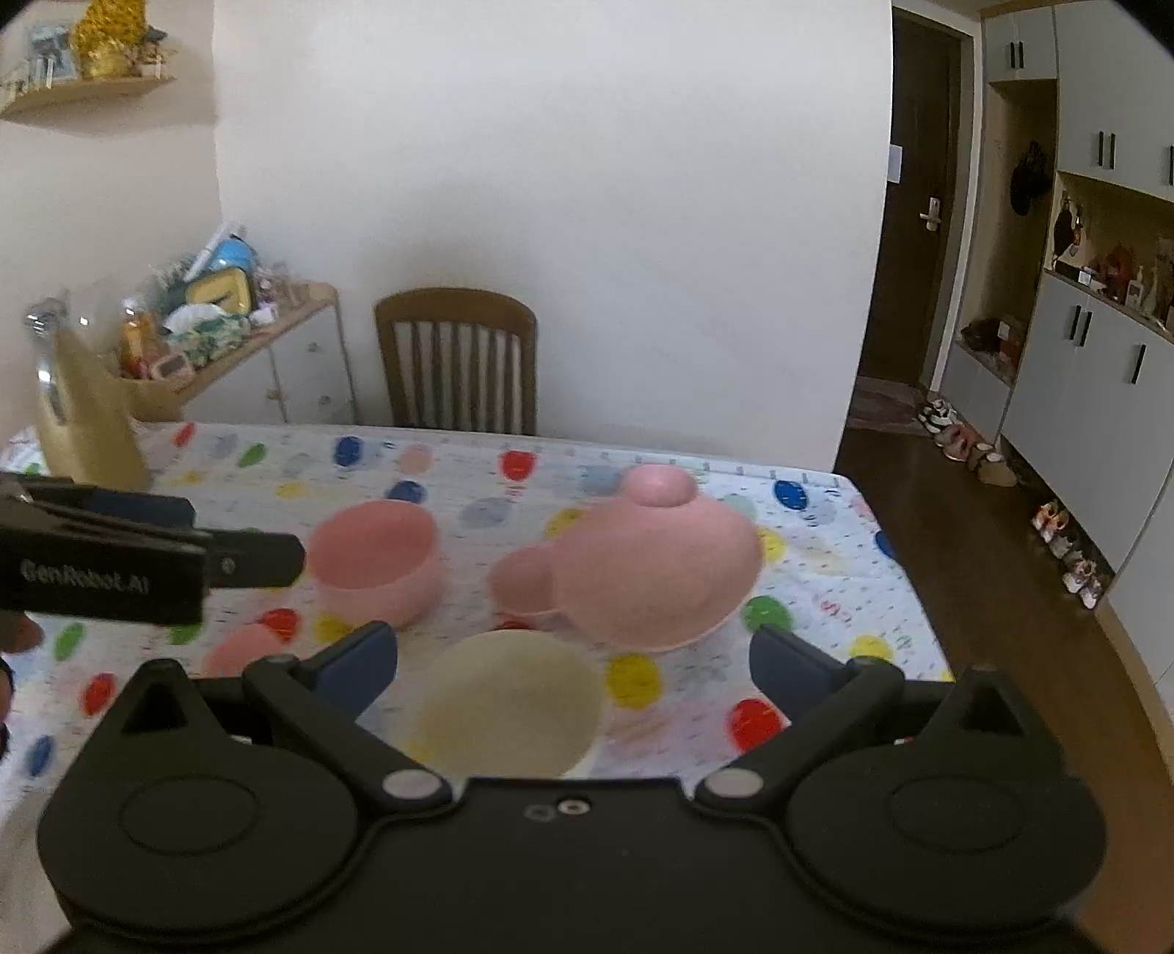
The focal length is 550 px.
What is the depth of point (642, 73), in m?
0.871
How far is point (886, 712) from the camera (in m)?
0.075
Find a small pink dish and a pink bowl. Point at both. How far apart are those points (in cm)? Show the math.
Small pink dish: at (523, 574), depth ≈ 42.9 cm
Pink bowl: at (654, 568), depth ≈ 46.5 cm
Offset across the image ≈ 10.9 cm
Depth offset = 46.5 - 42.9 = 3.6 cm
Straight-line distance = √(offset across the image² + depth offset²) = √(10.9² + 3.6²) = 11.5 cm
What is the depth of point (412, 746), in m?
0.320
